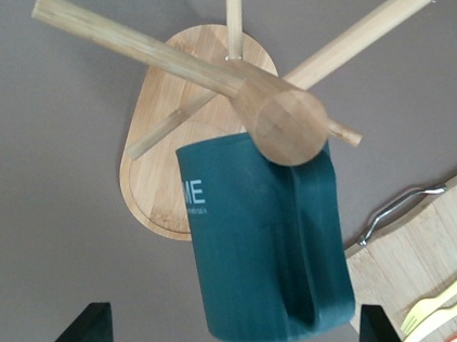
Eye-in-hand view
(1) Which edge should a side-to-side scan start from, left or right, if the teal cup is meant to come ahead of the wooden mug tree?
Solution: right
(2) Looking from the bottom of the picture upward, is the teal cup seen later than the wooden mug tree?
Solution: no
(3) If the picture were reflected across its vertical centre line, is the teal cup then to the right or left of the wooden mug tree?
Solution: left
